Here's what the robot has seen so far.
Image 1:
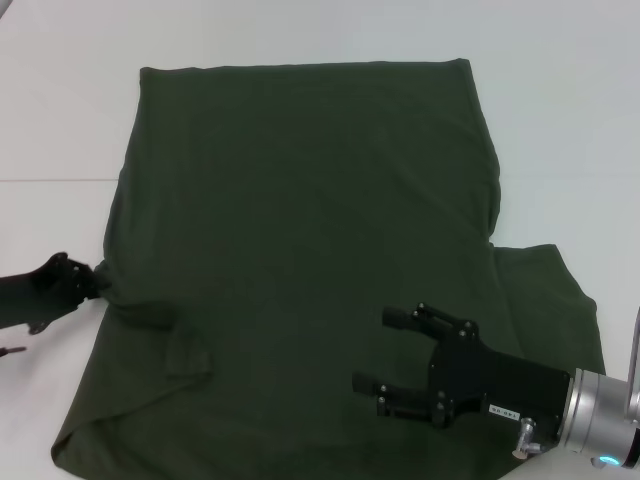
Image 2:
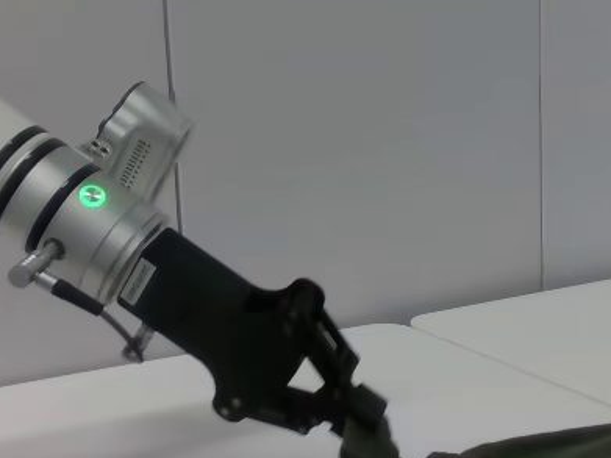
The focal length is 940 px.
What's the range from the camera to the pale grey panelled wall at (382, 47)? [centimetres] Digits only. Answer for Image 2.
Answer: 89.8
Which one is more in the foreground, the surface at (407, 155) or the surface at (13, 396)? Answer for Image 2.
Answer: surface at (13, 396)
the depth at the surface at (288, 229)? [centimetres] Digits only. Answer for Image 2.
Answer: 88.4
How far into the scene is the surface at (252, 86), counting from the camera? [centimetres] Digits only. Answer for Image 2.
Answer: 84.7
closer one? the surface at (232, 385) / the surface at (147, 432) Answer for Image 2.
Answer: surface at (232, 385)
